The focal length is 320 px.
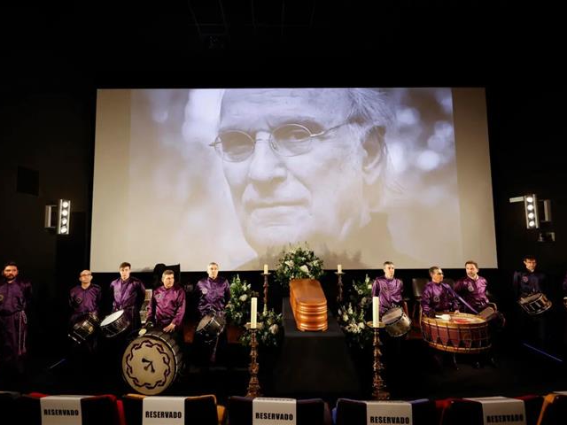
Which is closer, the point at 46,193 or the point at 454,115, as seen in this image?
the point at 46,193

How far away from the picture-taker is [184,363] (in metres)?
4.60

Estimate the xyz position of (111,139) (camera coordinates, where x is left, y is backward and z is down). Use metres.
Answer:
(3.65, -6.79, -1.55)

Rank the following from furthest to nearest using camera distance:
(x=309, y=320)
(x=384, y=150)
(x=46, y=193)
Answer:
(x=384, y=150) > (x=46, y=193) > (x=309, y=320)

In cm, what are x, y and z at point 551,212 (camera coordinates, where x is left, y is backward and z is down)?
(-478, -581, -1)

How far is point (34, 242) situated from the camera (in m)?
5.47

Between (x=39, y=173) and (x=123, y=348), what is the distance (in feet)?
11.0

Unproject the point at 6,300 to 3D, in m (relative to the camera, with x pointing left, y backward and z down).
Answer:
(4.01, -4.63, 1.28)

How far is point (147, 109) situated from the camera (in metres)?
6.88

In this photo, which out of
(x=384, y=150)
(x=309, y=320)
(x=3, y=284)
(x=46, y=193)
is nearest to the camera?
(x=309, y=320)

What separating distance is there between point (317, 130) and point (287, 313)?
155 inches

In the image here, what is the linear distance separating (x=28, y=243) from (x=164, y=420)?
16.0 ft

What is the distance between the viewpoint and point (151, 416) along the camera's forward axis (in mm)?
2051

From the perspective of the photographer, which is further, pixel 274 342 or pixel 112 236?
pixel 112 236

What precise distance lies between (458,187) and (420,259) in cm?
173

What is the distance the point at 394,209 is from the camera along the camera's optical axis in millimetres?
6784

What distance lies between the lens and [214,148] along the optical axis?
6836mm

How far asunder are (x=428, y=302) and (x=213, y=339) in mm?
3505

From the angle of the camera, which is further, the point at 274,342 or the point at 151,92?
the point at 151,92

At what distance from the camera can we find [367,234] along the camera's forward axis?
6.77 meters

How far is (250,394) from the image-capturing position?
11.3ft

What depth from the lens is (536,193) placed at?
6.09m

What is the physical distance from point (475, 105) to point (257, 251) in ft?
18.4
